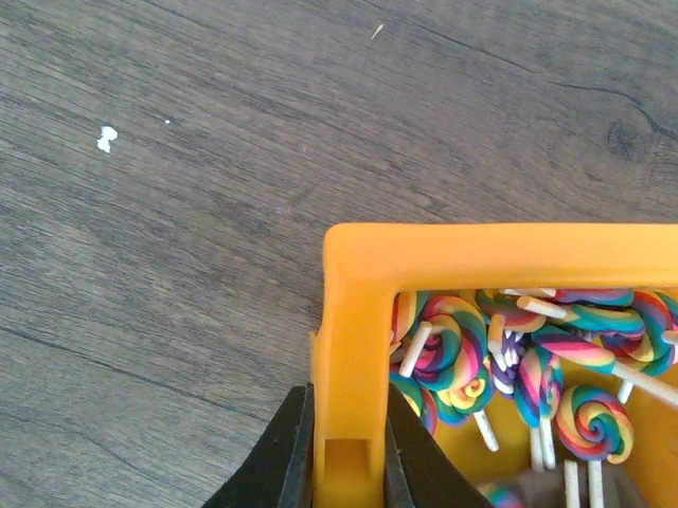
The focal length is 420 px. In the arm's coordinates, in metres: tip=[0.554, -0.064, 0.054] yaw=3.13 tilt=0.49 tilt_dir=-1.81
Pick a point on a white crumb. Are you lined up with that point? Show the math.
White crumb: pixel (106, 138)
Where the gripper would land: (330, 368)
Error right in the image: about -0.072 m
Error up in the image: about 0.075 m
Image right, in the arm's axes = (cos(yaw), sin(yaw)) = (cos(3.13), sin(3.13)) = (-1.000, 0.012)
Image up, in the arm's axes = (-sin(yaw), cos(yaw)) = (-0.012, -1.000)
Move = error right * image right + error up * image up = -0.072 * (-1.000, 0.012) + 0.075 * (-0.012, -1.000) = (0.071, -0.076) m
New position = tip + move = (0.554, -0.064) + (0.071, -0.076) = (0.625, -0.140) m
Length of the move = sqrt(0.071^2 + (-0.076)^2) = 0.104 m
Lined up (within 0.02 m)? 0.104 >= 0.02, so no
